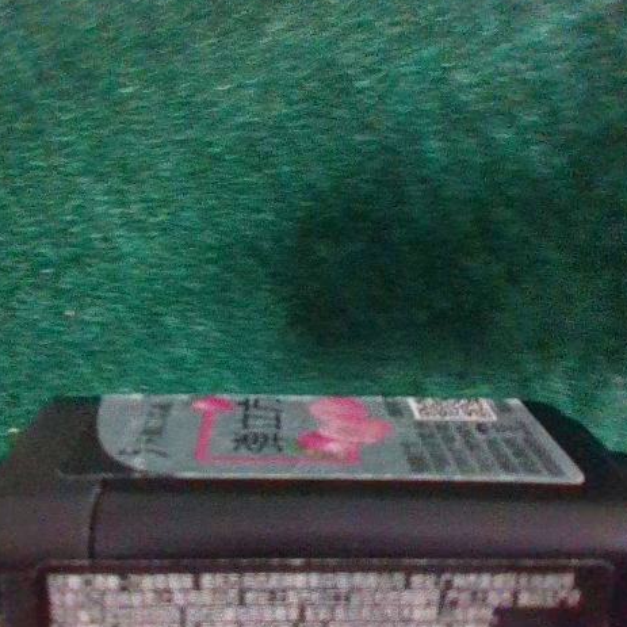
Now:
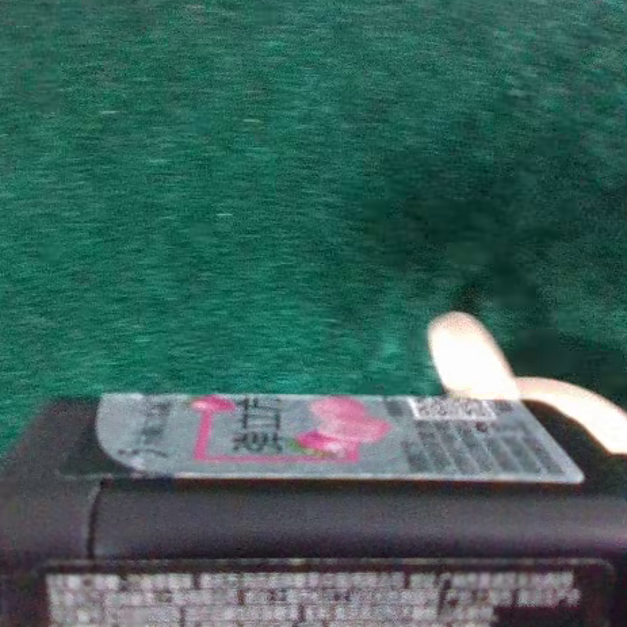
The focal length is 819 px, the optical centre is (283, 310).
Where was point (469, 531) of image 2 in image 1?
moved
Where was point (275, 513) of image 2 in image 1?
moved
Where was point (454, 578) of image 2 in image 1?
moved
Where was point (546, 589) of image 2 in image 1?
moved
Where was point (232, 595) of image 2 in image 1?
moved
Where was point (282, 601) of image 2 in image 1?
moved
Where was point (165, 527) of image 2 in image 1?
moved
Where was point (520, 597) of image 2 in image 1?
moved
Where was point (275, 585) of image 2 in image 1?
moved
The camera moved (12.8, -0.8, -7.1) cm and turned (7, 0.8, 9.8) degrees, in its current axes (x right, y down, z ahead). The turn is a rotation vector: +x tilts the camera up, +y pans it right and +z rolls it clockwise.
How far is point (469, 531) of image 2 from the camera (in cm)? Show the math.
In image 1: it moved, so can't triangulate
Depth ≈ 8.7 cm
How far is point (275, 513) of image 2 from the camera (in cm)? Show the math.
In image 1: it moved, so can't triangulate
Depth ≈ 8.7 cm
